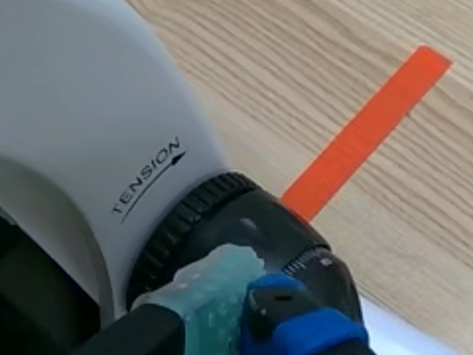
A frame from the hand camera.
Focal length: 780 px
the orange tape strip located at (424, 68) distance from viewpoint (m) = 0.421
